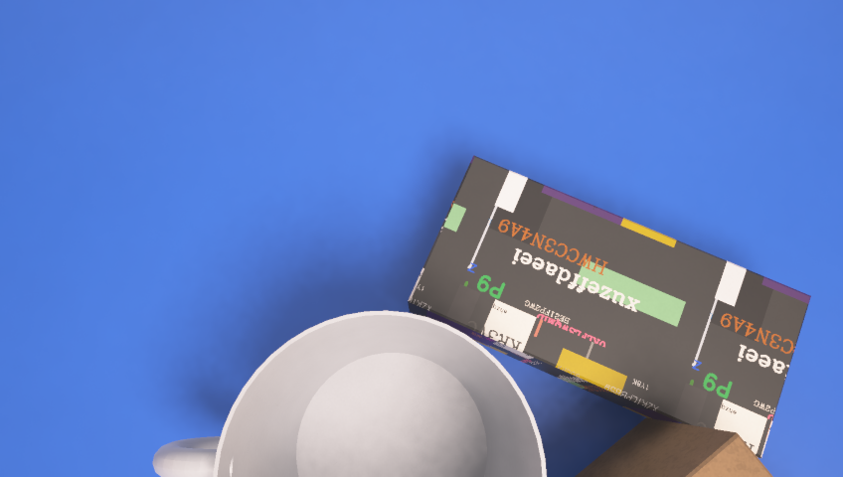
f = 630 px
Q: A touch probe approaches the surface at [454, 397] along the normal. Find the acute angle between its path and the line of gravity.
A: 0 deg.
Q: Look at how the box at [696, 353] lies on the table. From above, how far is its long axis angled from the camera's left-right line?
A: 24 deg.
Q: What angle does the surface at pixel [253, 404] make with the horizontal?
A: 87 deg.
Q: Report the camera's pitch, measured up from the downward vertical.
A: 13 deg.
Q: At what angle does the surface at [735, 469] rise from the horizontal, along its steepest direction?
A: 0 deg.
